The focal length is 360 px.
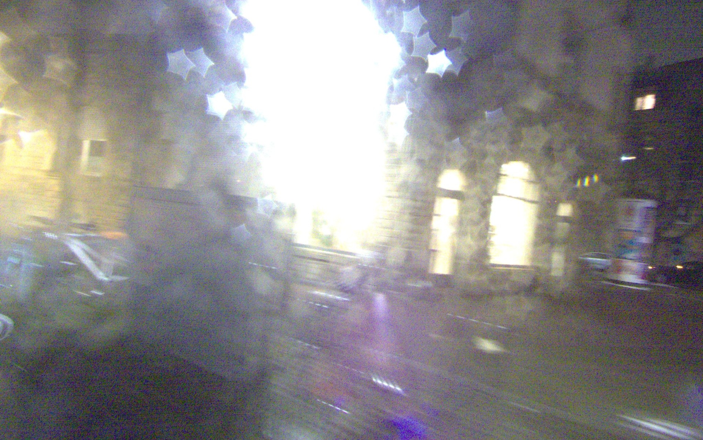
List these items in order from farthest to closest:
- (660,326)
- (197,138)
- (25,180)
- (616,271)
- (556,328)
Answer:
(616,271), (25,180), (197,138), (660,326), (556,328)

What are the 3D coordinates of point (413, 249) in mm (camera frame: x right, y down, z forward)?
(1209, 380, 7267)

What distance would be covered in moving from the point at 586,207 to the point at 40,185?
17.0 meters

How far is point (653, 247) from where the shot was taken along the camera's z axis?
63.6 feet

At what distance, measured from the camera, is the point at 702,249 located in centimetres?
2674

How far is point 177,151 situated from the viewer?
9590 millimetres

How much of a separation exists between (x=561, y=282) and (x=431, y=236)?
7233mm

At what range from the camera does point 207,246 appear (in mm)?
3246

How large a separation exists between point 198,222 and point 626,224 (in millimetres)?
18564

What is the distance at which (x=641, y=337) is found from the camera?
6.41 meters

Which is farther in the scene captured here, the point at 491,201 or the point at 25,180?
the point at 25,180

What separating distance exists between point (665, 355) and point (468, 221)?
13.4 ft

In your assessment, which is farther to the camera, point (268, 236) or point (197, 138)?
point (197, 138)

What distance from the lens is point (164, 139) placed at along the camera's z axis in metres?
9.29

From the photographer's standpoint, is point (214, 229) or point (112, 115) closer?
point (214, 229)

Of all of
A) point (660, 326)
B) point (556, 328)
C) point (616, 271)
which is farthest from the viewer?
point (616, 271)

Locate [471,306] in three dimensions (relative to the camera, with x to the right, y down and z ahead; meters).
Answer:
(2.39, 1.48, 7.29)

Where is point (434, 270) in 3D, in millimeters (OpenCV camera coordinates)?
(1718, 819, 7602)

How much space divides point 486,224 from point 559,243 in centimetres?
349

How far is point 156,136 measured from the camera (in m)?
9.93

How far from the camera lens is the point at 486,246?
8767 millimetres

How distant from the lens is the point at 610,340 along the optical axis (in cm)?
595

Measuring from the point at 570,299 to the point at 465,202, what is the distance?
4135mm
